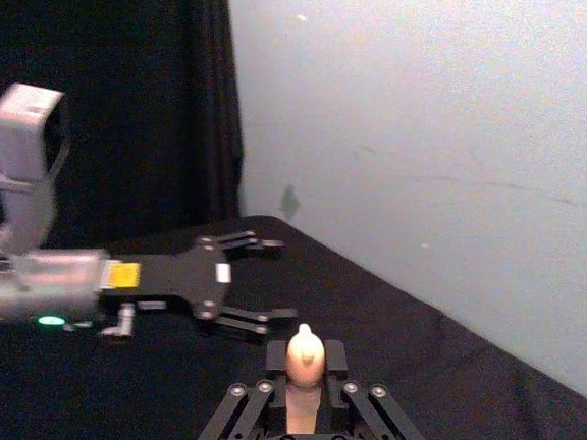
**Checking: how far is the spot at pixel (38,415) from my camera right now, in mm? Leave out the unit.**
341

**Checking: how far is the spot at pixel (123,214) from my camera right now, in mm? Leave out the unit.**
911

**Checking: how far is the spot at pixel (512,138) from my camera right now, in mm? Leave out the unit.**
396

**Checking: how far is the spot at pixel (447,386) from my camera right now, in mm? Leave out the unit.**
383

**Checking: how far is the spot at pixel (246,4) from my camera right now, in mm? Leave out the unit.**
787

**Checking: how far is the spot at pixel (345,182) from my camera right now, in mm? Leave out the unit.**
630

